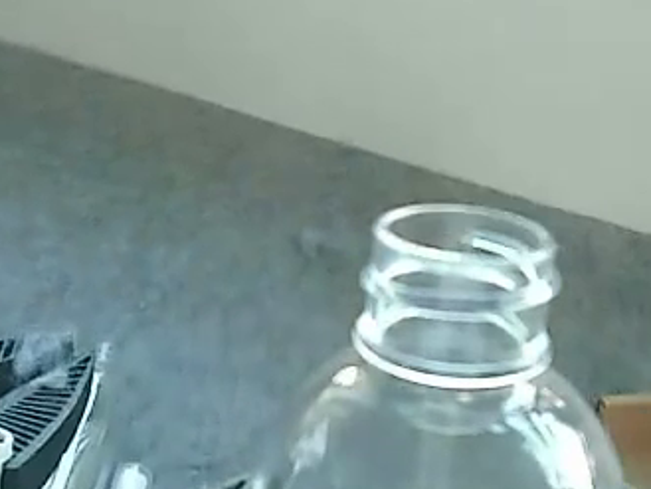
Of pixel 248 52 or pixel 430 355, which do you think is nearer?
pixel 430 355

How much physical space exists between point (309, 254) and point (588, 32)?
20.6 cm

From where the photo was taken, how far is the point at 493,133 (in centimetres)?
59.2

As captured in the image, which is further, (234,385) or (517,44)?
(517,44)

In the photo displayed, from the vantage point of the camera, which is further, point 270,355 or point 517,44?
point 517,44

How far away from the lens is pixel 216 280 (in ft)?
1.714

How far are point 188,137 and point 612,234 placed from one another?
290mm

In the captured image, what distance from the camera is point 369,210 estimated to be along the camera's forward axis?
1.868 feet

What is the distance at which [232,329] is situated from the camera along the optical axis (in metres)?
0.493

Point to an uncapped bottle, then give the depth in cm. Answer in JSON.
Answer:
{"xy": [438, 444], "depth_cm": 9.7}

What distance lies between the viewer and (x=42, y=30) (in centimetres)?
73.5

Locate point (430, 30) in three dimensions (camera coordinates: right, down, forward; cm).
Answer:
(6.6, -13.3, 57.0)

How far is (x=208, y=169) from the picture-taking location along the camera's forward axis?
23.63 inches

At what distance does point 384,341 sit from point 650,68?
469 mm

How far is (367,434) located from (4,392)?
228mm

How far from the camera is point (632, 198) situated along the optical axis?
570 millimetres

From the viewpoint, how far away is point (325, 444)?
102 millimetres

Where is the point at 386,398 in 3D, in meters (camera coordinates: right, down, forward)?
(0.007, 0.017, 0.099)
